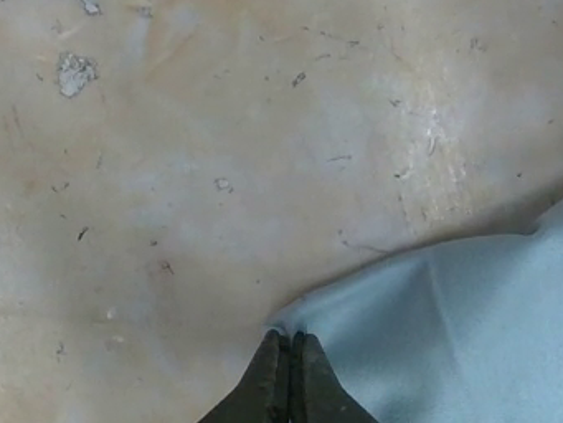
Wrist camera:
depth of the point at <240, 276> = 14.8 cm.
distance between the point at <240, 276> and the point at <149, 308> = 2.2 cm.
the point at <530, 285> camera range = 14.8 cm.
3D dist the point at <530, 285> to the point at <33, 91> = 11.9 cm.
